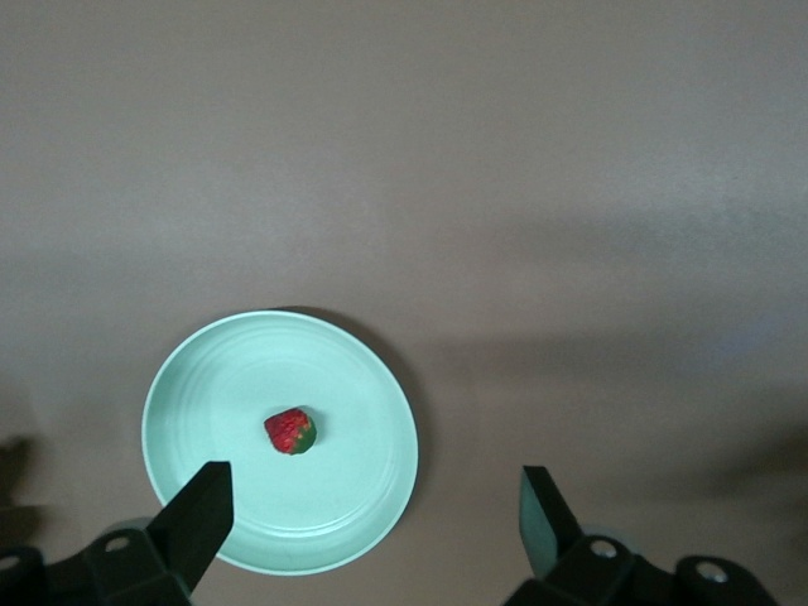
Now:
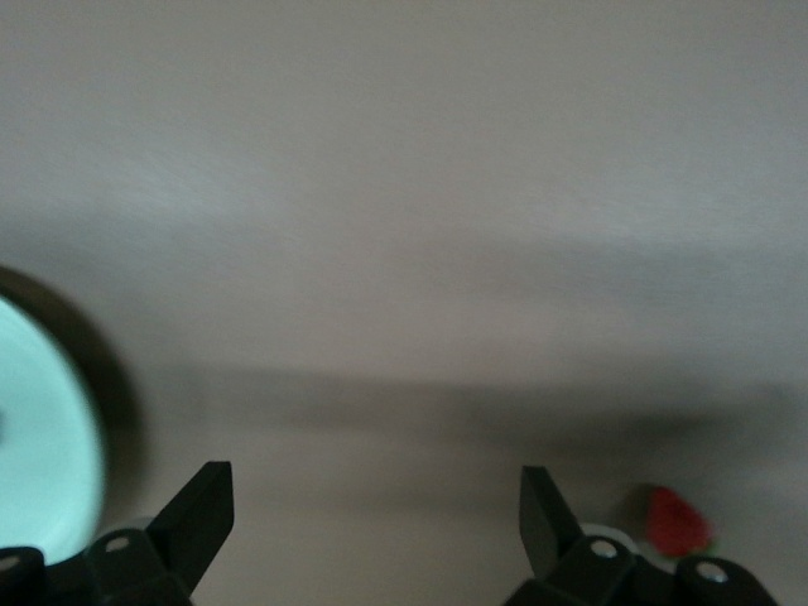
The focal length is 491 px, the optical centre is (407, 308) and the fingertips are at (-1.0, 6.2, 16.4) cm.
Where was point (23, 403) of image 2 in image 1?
[344, 406]
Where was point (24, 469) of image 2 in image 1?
[345, 455]
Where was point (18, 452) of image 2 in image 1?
[339, 443]
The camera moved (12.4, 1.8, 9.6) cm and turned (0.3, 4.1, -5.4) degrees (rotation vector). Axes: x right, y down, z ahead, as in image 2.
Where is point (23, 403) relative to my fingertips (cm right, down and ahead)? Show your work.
Same point in image 1: (344, 406)
Lens distortion: small
With the camera's turn undone = (344, 406) rotated by (-0.3, -4.1, 5.4) degrees = (299, 402)
Disparity in x = 299 - 23 = 276 px
Pixels from centre = 299 - 407 = -108 px
Depth = (focal length × move right - pixels from centre × move ahead) / disparity = (491 × 12.4 - (-108) × 9.6) / 276 = (6088.4 - (-1036.8)) / 276 = 7125.2 / 276 = 25.8 cm
Right of the camera ≈ -20.5 cm
Down from the camera ≈ 5.0 cm
From the fingertips = (right, down, depth) - fingertips = (-20.5, 5.0, 25.8) - (-1.0, 6.2, 16.4) = (-19.5, -1.2, 9.4) cm
If I closed now, would that point be between the fingertips? no
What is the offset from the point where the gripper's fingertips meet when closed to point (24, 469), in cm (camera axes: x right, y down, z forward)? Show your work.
Same point in image 1: (345, 455)
Lens distortion: small
With the camera's turn undone = (345, 455) rotated by (-0.3, -4.1, 5.4) degrees = (295, 451)
Disparity in x = 295 - 24 = 271 px
Pixels from centre = 295 - 407 = -112 px
Depth = (focal length × move right - pixels from centre × move ahead) / disparity = (491 × 12.4 - (-112) × 9.6) / 271 = (6088.4 - (-1075.2)) / 271 = 7163.6 / 271 = 26.4 cm
Right of the camera ≈ -20.8 cm
Down from the camera ≈ 8.8 cm
From the fingertips = (right, down, depth) - fingertips = (-20.8, 8.8, 26.4) - (-1.0, 6.2, 16.4) = (-19.8, 2.6, 10.0) cm
If I closed now, would that point be between the fingertips? no
